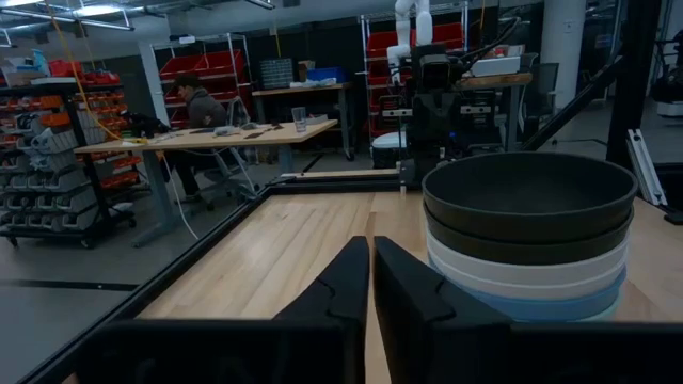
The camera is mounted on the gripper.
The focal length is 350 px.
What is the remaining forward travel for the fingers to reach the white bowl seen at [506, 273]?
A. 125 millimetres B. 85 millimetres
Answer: A
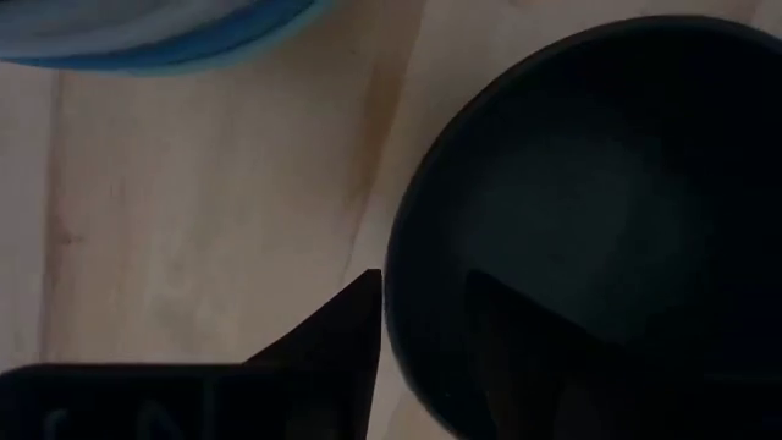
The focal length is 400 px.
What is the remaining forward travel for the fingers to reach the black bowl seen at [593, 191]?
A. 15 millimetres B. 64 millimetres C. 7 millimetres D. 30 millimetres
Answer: B
